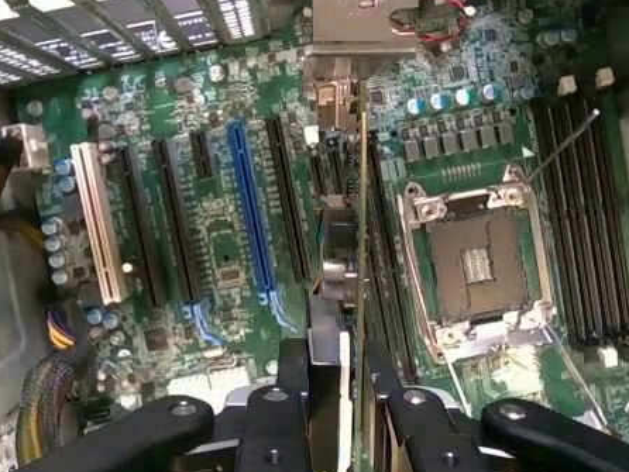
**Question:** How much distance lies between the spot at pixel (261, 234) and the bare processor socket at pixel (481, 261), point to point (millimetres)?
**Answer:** 122 mm

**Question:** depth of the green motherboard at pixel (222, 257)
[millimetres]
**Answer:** 304 mm

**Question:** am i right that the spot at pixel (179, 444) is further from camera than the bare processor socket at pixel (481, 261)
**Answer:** no

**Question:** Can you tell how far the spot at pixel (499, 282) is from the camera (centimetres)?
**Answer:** 31.2 cm

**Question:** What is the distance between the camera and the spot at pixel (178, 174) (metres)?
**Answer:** 0.298 m

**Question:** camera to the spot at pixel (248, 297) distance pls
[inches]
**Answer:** 12.1 in

